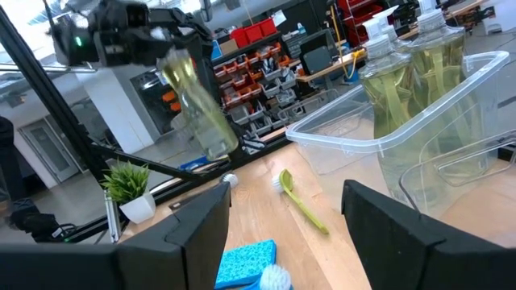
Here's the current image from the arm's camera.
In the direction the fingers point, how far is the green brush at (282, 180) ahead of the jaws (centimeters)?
36.3 cm.
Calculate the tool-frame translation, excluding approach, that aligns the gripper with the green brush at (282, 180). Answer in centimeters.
It's 3.5 cm to the right and 19.0 cm down in the gripper's frame.
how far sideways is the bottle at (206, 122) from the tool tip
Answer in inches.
3.9 in to the left.
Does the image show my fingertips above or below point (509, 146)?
In the image, the fingertips are below point (509, 146).
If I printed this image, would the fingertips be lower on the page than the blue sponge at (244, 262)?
No.
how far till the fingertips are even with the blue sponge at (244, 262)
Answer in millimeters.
I'd say 194 mm.
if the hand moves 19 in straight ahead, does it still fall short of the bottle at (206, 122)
no
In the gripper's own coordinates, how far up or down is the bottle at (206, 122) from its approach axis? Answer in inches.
In the end effector's frame, the vertical correction needed to align with the bottle at (206, 122) is 2.3 in down.
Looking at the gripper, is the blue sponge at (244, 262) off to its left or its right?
Left for the blue sponge at (244, 262).
